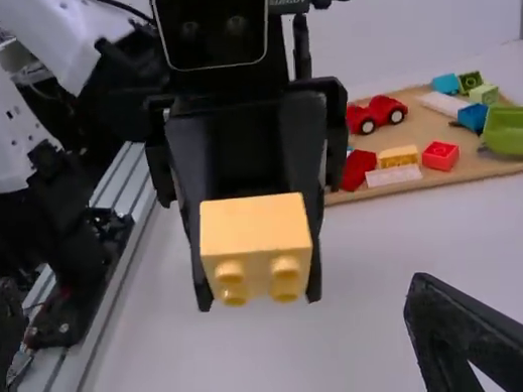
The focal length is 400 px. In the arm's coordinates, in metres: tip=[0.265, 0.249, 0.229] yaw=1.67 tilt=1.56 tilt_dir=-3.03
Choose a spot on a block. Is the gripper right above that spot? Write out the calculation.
Block: at (257, 235)
Going straight down, the gripper lands: below the picture
Gap right in the picture ≈ 0.012 m
Gap up in the picture ≈ 0.023 m
Picture right, in the arm's axes = (cos(yaw), sin(yaw)) = (cos(1.67), sin(1.67)) = (-0.099, 0.995)
Picture up, in the arm's axes = (-sin(yaw), cos(yaw)) = (-0.995, -0.099)
Move = gap right × picture right + gap up × picture up = 0.012 × (-0.099, 0.995) + 0.023 × (-0.995, -0.099) = (-0.024, 0.010) m
Goal = tip + move = (0.265, 0.249) + (-0.024, 0.010) = (0.241, 0.259) m
Distance to move = √((-0.024)² + 0.010²) = 0.026 m
Lined up (within 0.02 m)? 0.026 ≥ 0.02, so no
